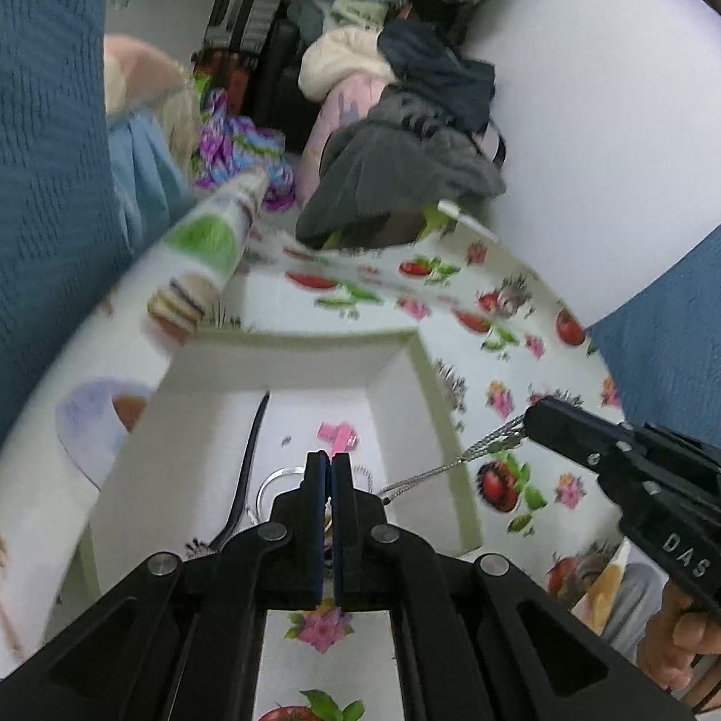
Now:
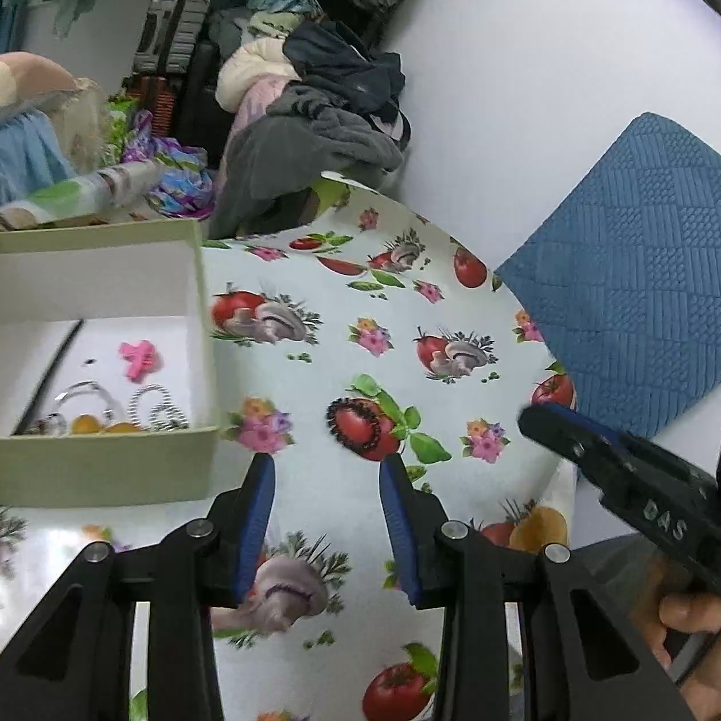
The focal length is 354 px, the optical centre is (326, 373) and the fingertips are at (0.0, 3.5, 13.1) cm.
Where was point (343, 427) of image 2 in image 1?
[485, 487]
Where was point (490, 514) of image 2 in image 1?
[566, 549]
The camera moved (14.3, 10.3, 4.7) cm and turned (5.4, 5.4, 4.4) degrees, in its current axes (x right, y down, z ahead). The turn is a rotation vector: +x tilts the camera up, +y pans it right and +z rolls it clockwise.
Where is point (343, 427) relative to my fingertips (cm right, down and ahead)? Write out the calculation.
Match in image 1: (485, 487)
Lens distortion: too large to triangulate
Estimated depth ≈ 31.2 cm
Right of the camera = (x - centre x) · depth / focal length = (343 - 326) · 31.2 / 354 = 1.5 cm
Down from the camera = (y - centre y) · depth / focal length = (427 - 373) · 31.2 / 354 = 4.8 cm
From the fingertips = (right, down, depth) - fingertips = (1.5, 4.8, 31.2) - (0.0, 3.5, 13.1) = (1.5, 1.3, 18.1) cm
Between the fingers? no
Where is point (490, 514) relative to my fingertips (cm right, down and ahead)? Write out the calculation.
Match in image 1: (566, 549)
Lens distortion: too large to triangulate
Estimated depth ≈ 30.7 cm
Right of the camera ≈ 16.4 cm
Down from the camera ≈ 14.1 cm
From the fingertips = (right, down, depth) - fingertips = (16.4, 14.1, 30.7) - (0.0, 3.5, 13.1) = (16.4, 10.6, 17.6) cm
Between the fingers? no
